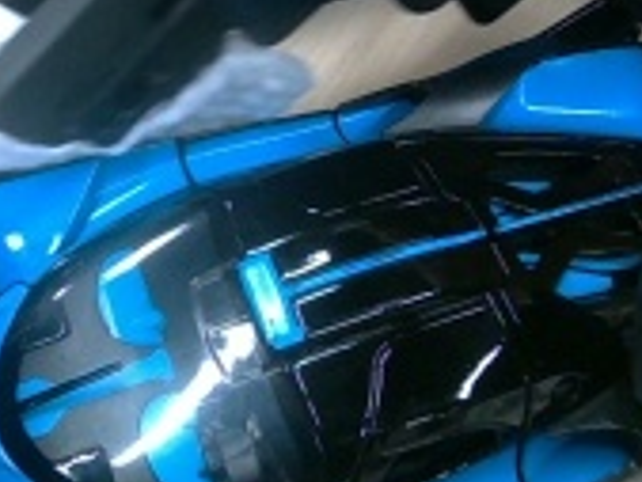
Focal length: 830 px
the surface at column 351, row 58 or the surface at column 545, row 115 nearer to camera surface at column 545, row 115
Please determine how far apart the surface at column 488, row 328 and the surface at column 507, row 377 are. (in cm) 0.6
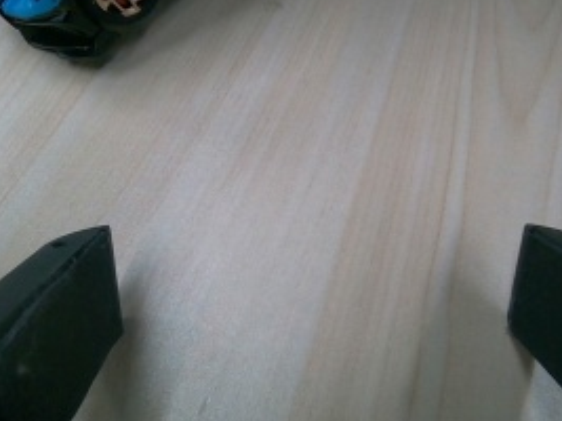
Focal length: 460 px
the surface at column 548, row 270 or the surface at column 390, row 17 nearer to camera surface at column 548, row 270
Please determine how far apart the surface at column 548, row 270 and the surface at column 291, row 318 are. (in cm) 5.1
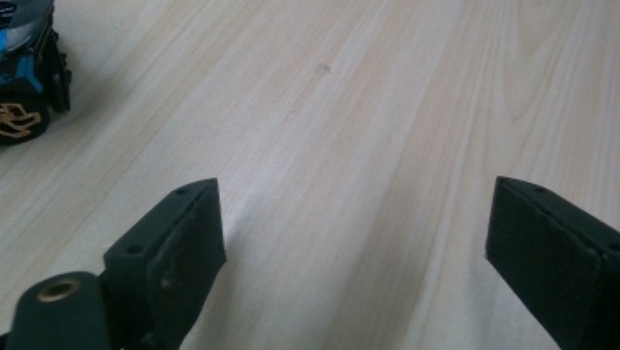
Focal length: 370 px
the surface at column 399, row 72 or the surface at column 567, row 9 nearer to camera surface at column 399, row 72
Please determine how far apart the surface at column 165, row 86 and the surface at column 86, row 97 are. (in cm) 2.8
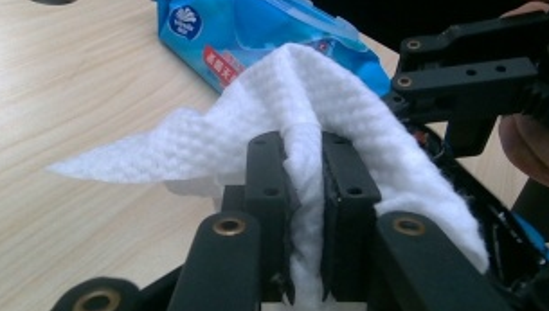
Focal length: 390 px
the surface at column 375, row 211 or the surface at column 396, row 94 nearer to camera surface at column 375, row 211
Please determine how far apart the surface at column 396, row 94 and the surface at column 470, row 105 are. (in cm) 2.8
